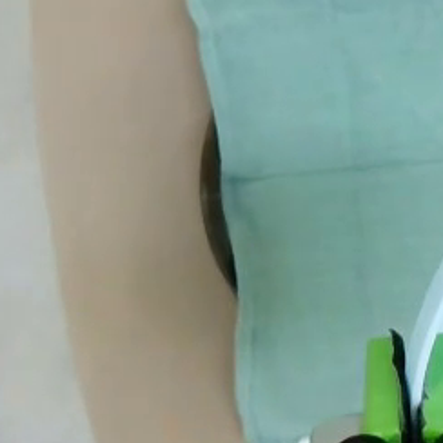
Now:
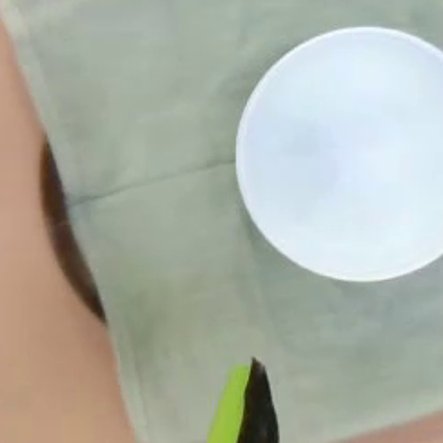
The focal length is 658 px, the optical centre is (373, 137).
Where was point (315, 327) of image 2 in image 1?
[410, 322]
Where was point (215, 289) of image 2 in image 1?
[332, 276]
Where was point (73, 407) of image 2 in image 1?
[177, 367]
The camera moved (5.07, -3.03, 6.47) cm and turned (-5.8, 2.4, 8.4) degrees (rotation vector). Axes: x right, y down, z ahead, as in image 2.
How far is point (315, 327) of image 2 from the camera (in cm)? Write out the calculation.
Match in image 1: (410, 322)
Lens distortion: too large to triangulate
Depth by eye ≈ 33.6 cm
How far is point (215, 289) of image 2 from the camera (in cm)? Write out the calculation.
Match in image 1: (332, 276)
Lens distortion: too large to triangulate
Depth by eye ≈ 32.6 cm
